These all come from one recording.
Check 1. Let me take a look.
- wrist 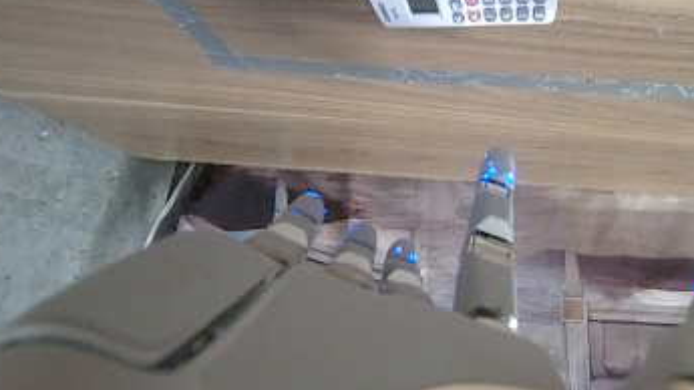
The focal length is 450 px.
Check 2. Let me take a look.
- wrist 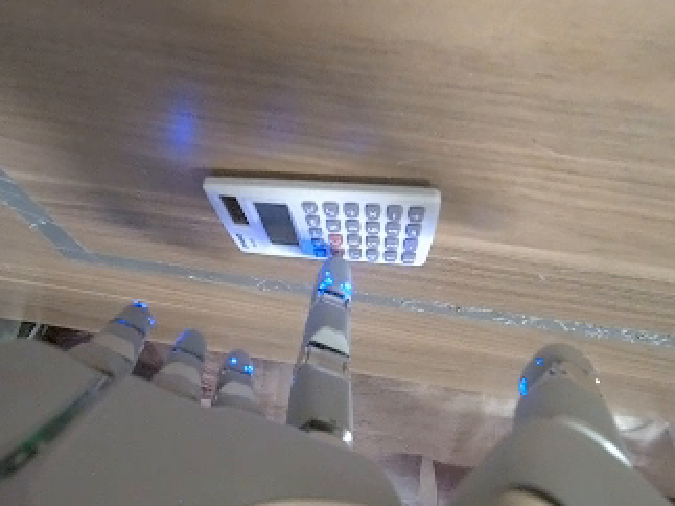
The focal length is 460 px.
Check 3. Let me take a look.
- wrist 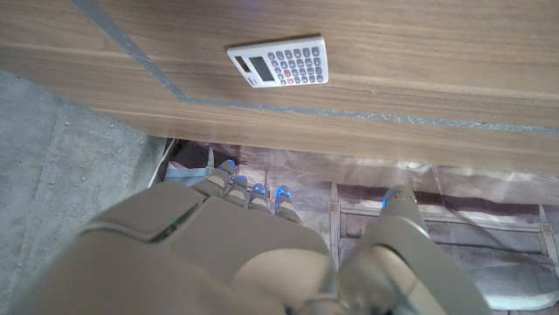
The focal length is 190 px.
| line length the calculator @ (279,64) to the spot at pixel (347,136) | 0.240 meters. |
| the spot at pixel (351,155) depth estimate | 0.519 meters. |
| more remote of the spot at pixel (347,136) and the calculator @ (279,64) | The spot at pixel (347,136). |
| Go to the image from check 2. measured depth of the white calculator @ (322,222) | 0.181 meters. |
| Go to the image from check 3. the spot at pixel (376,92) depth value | 0.218 meters. |
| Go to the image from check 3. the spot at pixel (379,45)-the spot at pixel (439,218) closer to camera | The spot at pixel (379,45). |
